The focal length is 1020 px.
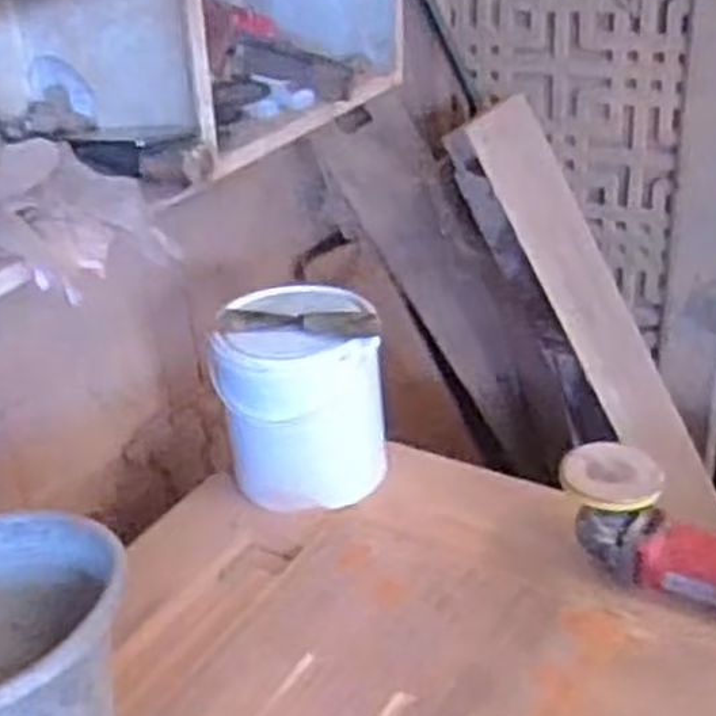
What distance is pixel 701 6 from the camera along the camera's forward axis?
130.7cm

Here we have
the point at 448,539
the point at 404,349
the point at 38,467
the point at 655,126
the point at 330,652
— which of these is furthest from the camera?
the point at 404,349

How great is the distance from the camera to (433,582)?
982 millimetres

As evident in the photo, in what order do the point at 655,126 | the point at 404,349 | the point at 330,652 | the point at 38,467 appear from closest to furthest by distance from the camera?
1. the point at 330,652
2. the point at 38,467
3. the point at 655,126
4. the point at 404,349

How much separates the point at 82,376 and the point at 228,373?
280 millimetres

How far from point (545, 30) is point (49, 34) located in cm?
69.3

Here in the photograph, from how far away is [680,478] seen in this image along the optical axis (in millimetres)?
1367

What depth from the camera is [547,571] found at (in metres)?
0.97

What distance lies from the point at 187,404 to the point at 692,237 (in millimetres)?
742

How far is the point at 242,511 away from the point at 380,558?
0.18 metres

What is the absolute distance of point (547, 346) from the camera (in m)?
1.36

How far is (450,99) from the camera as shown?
1.53 metres

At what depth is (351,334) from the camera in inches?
41.20

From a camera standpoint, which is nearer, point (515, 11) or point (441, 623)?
point (441, 623)

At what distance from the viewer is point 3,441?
1.17 meters

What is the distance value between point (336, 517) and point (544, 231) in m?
0.46

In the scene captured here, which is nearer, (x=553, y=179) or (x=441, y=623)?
(x=441, y=623)

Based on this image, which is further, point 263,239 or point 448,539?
point 263,239

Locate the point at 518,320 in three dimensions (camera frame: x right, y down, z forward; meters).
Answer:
(0.213, -0.049, 1.373)

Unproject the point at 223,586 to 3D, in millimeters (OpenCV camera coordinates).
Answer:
(-136, 229, 1014)

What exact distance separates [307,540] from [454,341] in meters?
0.53

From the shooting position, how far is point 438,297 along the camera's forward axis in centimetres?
149.7

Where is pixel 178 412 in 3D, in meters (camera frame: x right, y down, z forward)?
(-0.254, 0.078, 1.429)
